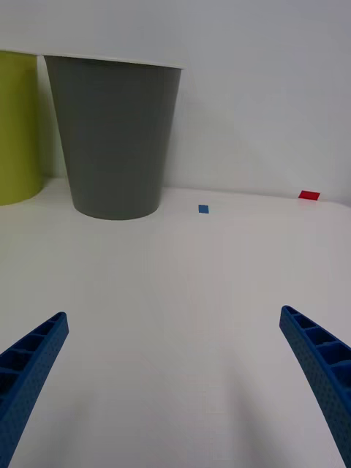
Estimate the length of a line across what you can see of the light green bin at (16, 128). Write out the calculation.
Physical span ~ 22.5 cm
Edge pixels: (21, 54), (21, 201)
Apparent span = 201 - 54 = 147 px
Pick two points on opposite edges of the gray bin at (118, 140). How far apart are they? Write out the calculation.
Physical span ~ 22.6 cm
Edge pixels: (100, 217), (112, 60)
Apparent span = sqrt((112 - 100)**2 + (217 - 60)**2) = 157 px
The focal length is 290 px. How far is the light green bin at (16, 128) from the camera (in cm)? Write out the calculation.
Distance from the camera = focal length * physical span / apparent span = 290 * 22.5 / 147 = 44.4 cm
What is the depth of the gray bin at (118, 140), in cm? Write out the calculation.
Distance from the camera = focal length * physical span / apparent span = 290 * 22.6 / 157 = 41.7 cm
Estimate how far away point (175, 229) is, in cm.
46.0
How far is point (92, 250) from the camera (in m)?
0.39
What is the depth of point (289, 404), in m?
0.22
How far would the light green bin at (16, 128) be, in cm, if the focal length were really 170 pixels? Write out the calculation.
Distance from the camera = focal length * physical span / apparent span = 170 * 22.5 / 147 = 26.0 cm
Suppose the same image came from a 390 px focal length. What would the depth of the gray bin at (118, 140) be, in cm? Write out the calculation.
Distance from the camera = focal length * physical span / apparent span = 390 * 22.6 / 157 = 56.1 cm
